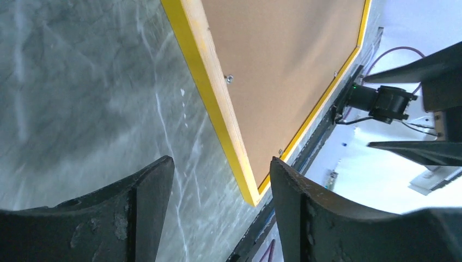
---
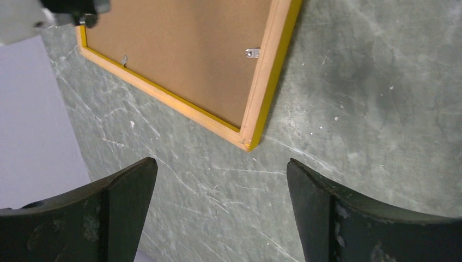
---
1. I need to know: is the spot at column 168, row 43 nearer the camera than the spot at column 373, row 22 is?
no
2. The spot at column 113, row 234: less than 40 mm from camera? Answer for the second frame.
no
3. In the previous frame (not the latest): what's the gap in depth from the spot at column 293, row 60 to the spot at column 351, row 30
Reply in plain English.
149 mm behind.
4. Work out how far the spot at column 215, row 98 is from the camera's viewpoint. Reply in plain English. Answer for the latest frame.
I'd estimate 251 mm.
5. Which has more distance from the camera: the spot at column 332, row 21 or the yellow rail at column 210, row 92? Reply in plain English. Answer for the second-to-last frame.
Farther: the spot at column 332, row 21
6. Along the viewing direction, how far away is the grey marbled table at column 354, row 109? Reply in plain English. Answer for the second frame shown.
Maybe 185 mm.
